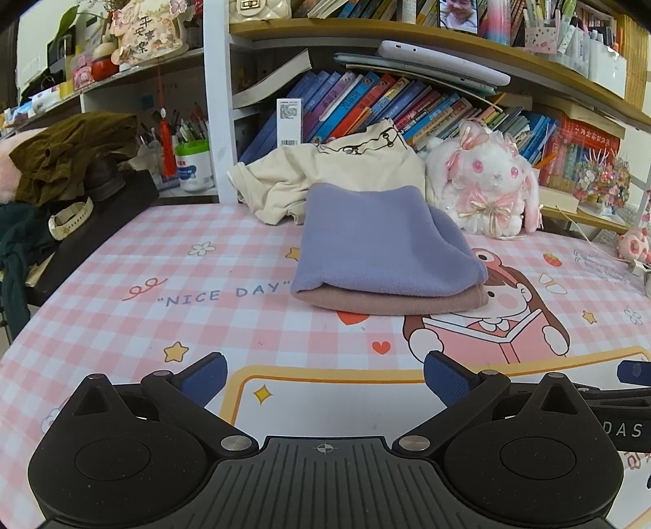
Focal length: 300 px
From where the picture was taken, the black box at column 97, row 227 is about 406 mm away.
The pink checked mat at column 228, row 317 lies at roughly 293 mm from the camera.
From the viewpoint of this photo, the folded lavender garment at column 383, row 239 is 336 mm away.
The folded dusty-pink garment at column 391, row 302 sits 289 mm from the camera.
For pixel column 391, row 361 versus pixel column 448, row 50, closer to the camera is pixel column 391, row 361.
